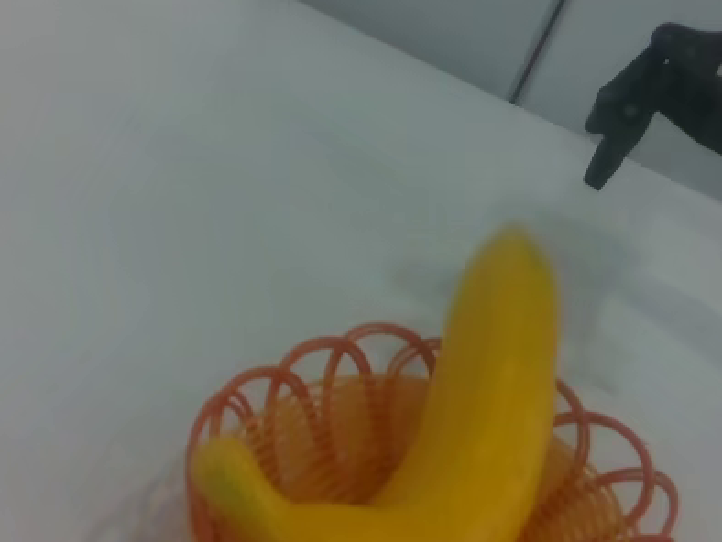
In terms of distance to the camera, between pixel 22,284 and pixel 127,132 the larger belongs to pixel 127,132.
Comparing pixel 295,226 and pixel 147,39, the smaller distance from the camera belongs to pixel 295,226.
A string stretched from pixel 295,226 to pixel 22,284 would measure 16.7 centimeters.
Measured from the camera, the closer of pixel 211,125 and pixel 189,356 is pixel 189,356.
Pixel 341,167 lies at roughly 63.0 centimeters from the camera.
